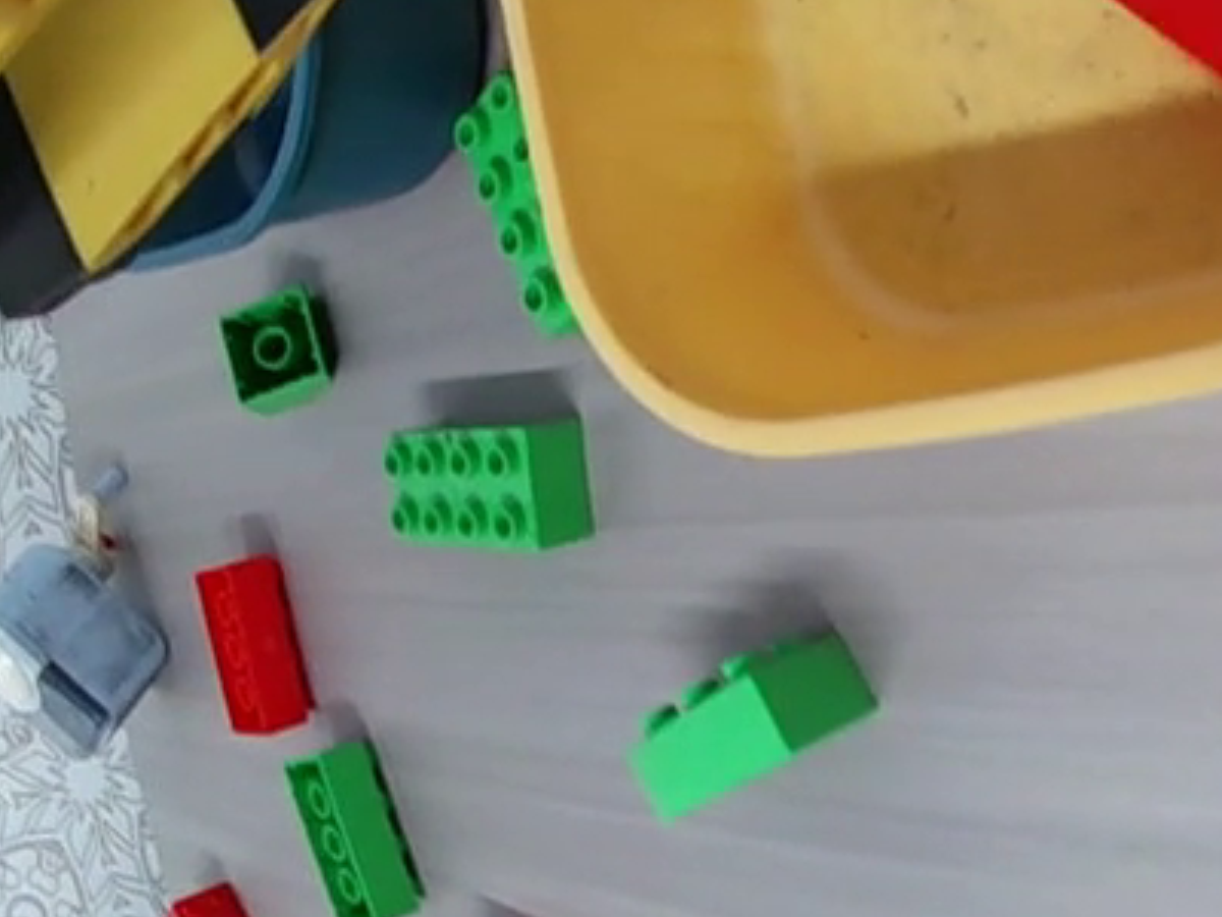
what is distance of the yellow tub to the camera
In centimeters, please.

24.8

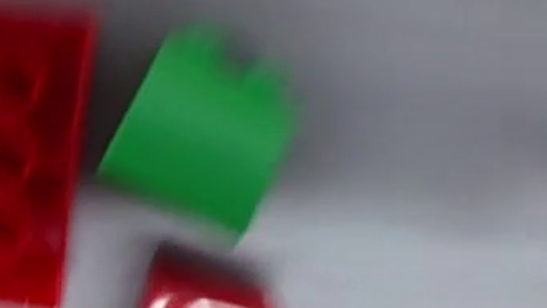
what is distance of the green brick seen at (205, 131) to the camera
In centimeters, please.

12.9

